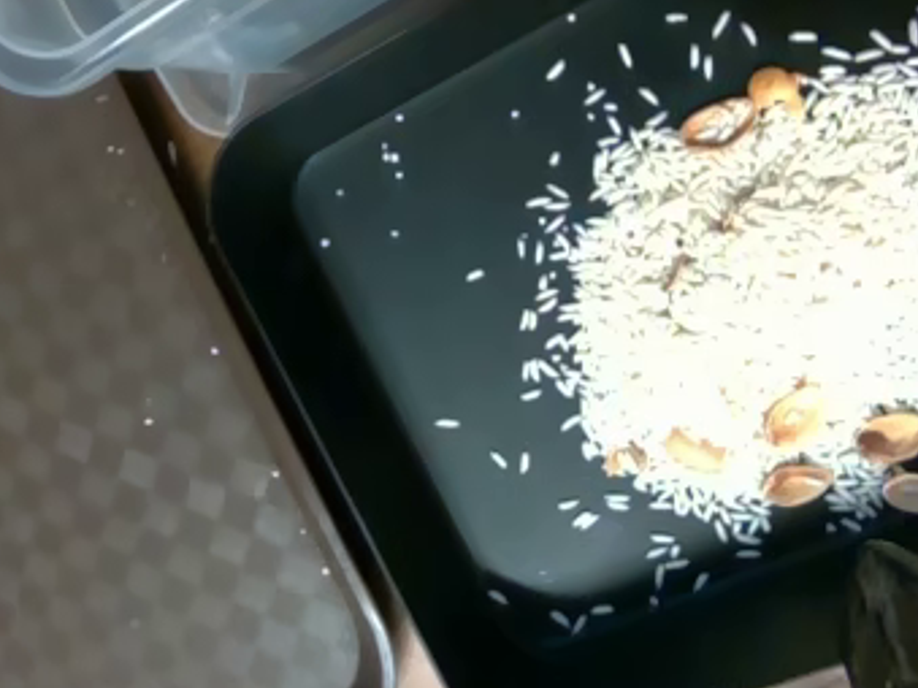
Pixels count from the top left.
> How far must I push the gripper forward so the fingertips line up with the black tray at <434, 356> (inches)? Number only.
6.3
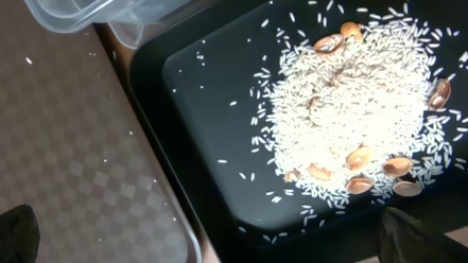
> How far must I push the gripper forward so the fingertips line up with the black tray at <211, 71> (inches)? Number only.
6.9
